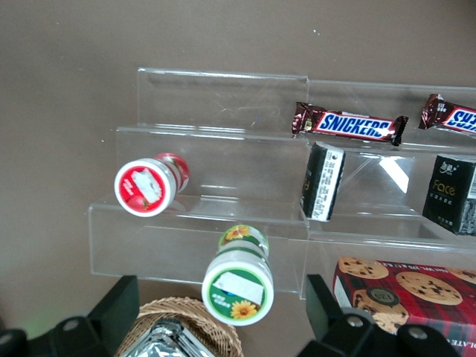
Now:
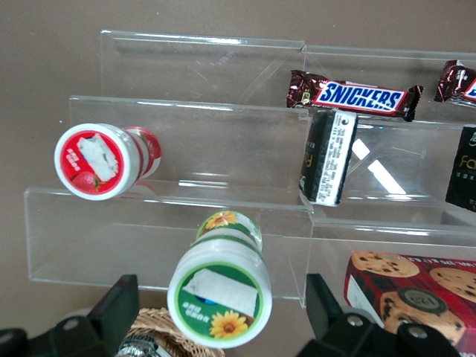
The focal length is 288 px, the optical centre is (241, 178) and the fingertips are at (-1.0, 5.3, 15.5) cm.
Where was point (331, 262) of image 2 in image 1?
[324, 263]
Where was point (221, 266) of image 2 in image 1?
[238, 270]
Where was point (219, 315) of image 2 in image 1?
[237, 303]
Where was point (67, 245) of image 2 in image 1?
[119, 247]
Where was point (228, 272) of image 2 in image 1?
[243, 274]
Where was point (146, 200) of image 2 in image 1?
[180, 215]
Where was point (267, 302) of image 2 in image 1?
[270, 295]
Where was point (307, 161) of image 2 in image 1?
[305, 185]
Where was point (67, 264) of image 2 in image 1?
[119, 262]
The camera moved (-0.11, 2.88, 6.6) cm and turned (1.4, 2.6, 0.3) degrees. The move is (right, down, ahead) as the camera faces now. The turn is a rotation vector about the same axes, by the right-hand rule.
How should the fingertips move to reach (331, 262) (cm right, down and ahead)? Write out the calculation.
Same point in image 1: (324, 263)
Lens distortion: small
With the camera's turn undone = (324, 263) rotated by (-1.4, -2.6, -0.3) degrees = (311, 269)
Parallax in x = 311 − 331 = -20 px
Pixels from centre = 311 − 241 = 70 px
Depth = (focal length × move right − pixels from centre × move ahead) ÷ parallax = (288 × (-0.11) − 70 × 6.6) ÷ (-20) = (-31.68 − 462) ÷ (-20) = -493.68 ÷ (-20) = 24.7 cm
Right of the camera = (x − centre x) × depth ÷ focal length = (331 − 241) × 24.7 ÷ 288 = 7.7 cm
Down from the camera = (y − centre y) × depth ÷ focal length = (262 − 178) × 24.7 ÷ 288 = 7.2 cm
From the fingertips = (right, down, depth) − fingertips = (7.7, 7.2, 24.7) − (-1.0, 5.3, 15.5) = (8.7, 1.9, 9.2) cm
Between the fingers? no
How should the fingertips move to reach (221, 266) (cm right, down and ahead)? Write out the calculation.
Same point in image 1: (238, 270)
Lens distortion: small
With the camera's turn undone = (238, 270) rotated by (-1.4, -2.6, -0.3) degrees = (225, 278)
Parallax in y = 278 − 266 = 12 px
Pixels from centre = 278 − 178 = 100 px
Depth = (focal length × move down − pixels from centre × move ahead) ÷ parallax = (288 × 2.88 − 100 × 6.6) ÷ 12 = (829.44 − 660) ÷ 12 = 169.44 ÷ 12 = 14.1 cm
Right of the camera = (x − centre x) × depth ÷ focal length = (221 − 241) × 14.1 ÷ 288 = -1.0 cm
Down from the camera = (y − centre y) × depth ÷ focal length = (266 − 178) × 14.1 ÷ 288 = 4.3 cm
From the fingertips = (right, down, depth) − fingertips = (-1.0, 4.3, 14.1) − (-1.0, 5.3, 15.5) = (0.0, -1.0, -1.4) cm
Between the fingers? maybe
